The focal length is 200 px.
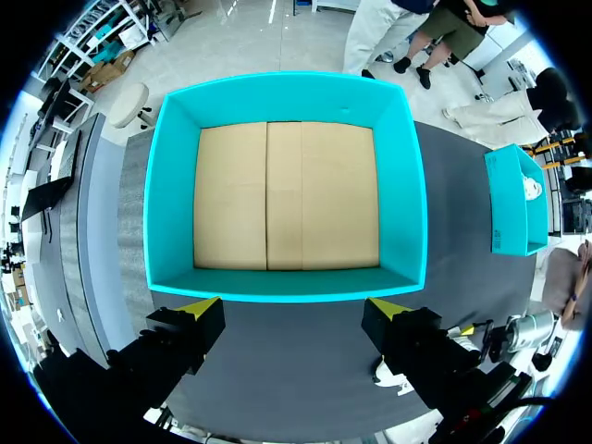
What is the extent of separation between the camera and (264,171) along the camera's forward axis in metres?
0.340

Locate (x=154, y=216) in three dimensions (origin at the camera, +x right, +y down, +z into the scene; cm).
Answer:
(-19.6, -1.4, 22.2)

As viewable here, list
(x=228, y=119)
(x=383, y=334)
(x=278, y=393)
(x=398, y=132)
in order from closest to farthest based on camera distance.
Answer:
1. (x=383, y=334)
2. (x=398, y=132)
3. (x=228, y=119)
4. (x=278, y=393)

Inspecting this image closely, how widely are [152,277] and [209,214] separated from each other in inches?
6.51

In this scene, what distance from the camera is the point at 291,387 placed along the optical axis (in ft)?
1.134

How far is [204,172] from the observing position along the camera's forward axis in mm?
341

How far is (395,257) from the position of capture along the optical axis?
283 millimetres

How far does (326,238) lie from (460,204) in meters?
0.358

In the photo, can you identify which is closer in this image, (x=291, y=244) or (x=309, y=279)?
(x=309, y=279)

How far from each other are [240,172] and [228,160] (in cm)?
3.5

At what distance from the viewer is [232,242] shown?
339 millimetres

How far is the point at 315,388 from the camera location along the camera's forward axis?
346 millimetres

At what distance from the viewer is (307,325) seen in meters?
0.347

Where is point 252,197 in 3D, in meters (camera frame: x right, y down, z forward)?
(-0.074, -0.052, 0.340)

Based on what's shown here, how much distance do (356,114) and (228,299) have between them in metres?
0.361

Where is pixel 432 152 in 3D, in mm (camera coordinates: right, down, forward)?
(324, -175, 351)

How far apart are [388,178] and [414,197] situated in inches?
3.55

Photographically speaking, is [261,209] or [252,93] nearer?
[252,93]

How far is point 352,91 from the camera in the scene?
0.238m

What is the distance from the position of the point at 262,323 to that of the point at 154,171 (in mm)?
326

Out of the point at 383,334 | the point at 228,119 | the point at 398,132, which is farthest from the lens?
the point at 228,119

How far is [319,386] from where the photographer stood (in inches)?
13.61

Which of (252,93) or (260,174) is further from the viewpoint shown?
(260,174)
